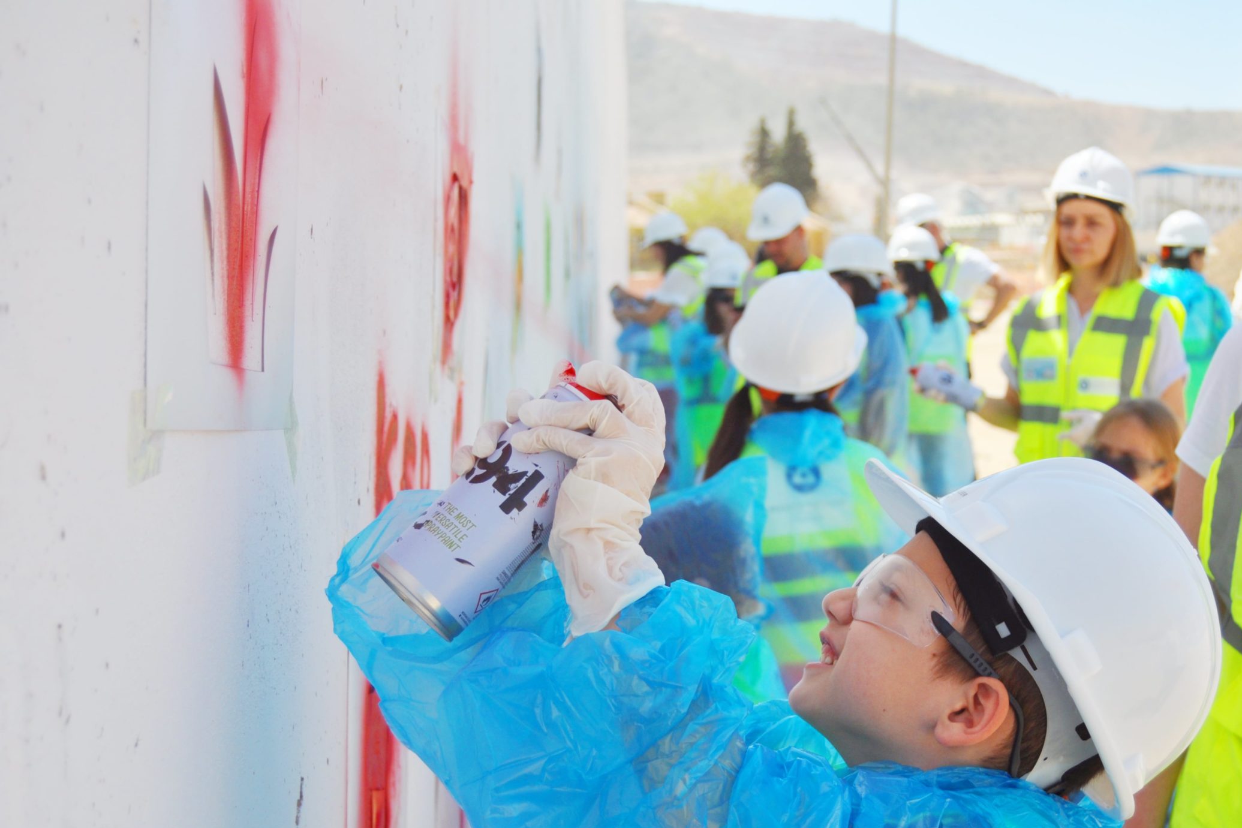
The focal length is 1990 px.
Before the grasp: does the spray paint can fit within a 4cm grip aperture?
No.
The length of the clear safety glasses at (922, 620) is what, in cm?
Roughly 15.5cm.
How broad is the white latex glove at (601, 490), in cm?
Roughly 8.4cm.
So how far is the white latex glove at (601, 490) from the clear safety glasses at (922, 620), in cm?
Roughly 25.7cm.
